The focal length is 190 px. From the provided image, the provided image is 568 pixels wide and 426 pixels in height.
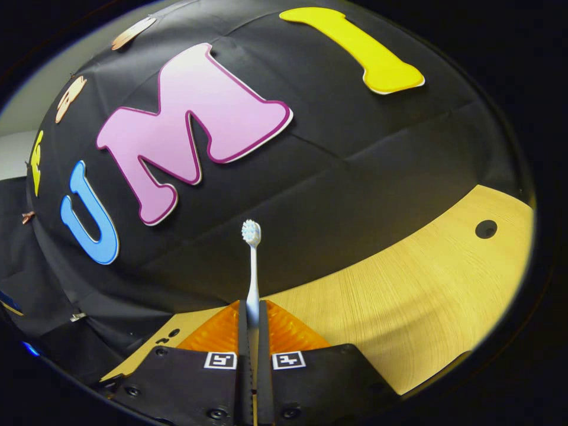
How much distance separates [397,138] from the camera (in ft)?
0.832

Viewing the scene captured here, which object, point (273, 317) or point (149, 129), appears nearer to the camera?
point (273, 317)

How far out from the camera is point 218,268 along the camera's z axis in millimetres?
381

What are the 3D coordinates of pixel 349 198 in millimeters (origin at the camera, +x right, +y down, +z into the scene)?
(111, -27, 303)

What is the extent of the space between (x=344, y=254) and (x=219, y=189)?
0.273m

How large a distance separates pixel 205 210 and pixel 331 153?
0.237 meters

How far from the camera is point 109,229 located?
0.329m

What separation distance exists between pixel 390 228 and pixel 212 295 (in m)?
0.466

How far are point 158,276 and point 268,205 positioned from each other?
386mm

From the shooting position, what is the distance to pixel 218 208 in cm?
31.1

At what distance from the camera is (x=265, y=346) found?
7.3 centimetres

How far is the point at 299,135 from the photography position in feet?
0.858

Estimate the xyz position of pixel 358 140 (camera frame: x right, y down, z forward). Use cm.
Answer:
(12.1, -12.6, 26.2)

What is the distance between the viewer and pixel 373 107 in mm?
237

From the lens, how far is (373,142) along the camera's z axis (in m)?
0.261

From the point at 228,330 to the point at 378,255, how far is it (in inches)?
13.83

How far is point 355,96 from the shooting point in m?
0.232

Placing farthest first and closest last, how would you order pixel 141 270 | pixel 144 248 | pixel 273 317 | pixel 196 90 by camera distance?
pixel 141 270, pixel 144 248, pixel 196 90, pixel 273 317

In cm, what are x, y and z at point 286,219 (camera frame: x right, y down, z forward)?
(0.4, 1.2, 32.1)

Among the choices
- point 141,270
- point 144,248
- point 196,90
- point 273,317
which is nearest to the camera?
point 273,317

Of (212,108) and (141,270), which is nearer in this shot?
(212,108)

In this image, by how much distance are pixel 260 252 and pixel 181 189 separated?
0.199 meters

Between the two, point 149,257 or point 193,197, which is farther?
point 149,257
